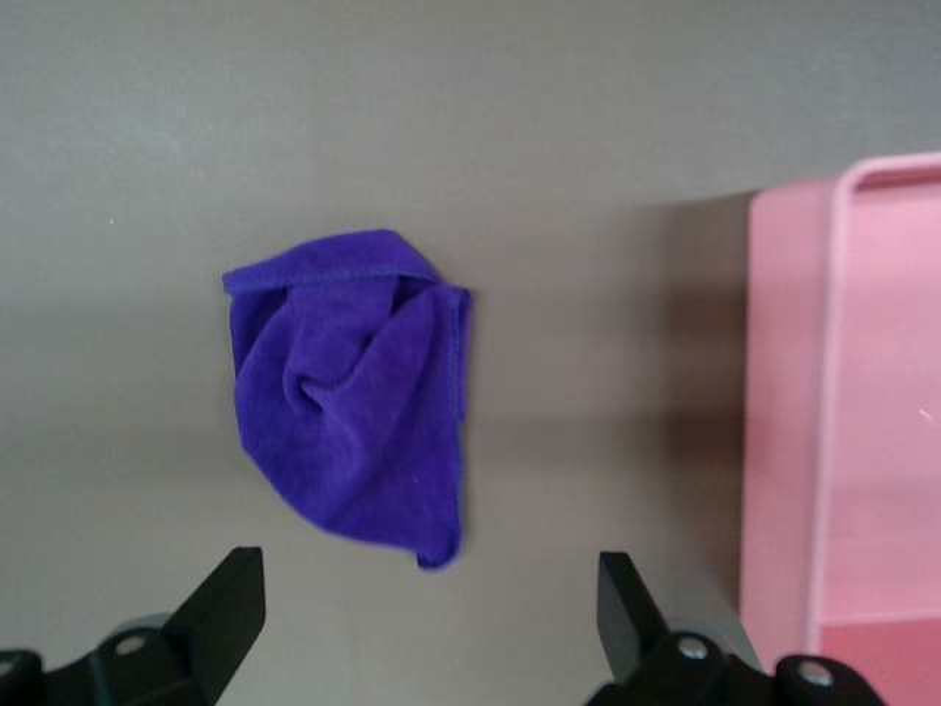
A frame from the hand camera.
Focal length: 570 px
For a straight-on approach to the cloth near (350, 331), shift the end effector six centimetres left and six centimetres up.
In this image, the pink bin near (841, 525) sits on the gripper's right.
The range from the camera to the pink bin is thirty-eight centimetres.
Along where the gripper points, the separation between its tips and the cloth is sixteen centimetres.
